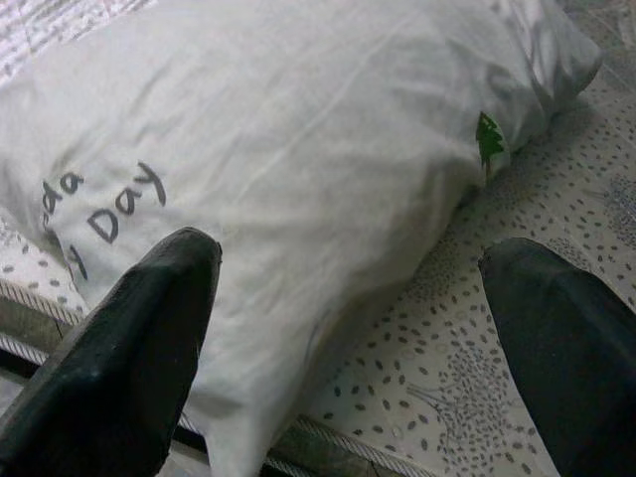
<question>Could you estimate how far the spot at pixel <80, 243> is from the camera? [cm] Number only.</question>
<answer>27.2</answer>
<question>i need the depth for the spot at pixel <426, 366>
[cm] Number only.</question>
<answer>37.9</answer>
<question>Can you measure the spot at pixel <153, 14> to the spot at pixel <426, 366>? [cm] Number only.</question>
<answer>39.0</answer>
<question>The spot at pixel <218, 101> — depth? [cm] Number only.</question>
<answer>28.0</answer>
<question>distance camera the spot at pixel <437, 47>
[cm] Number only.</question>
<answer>33.9</answer>
